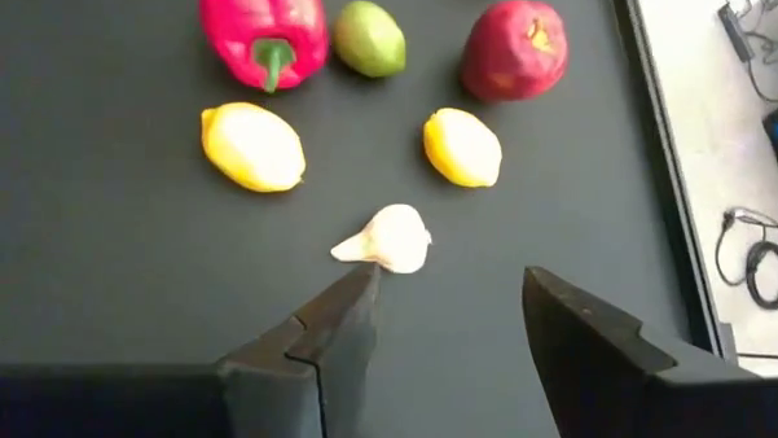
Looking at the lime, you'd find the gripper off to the right in this shot.
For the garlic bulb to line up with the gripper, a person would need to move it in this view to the right.
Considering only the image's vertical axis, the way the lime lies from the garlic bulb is up.
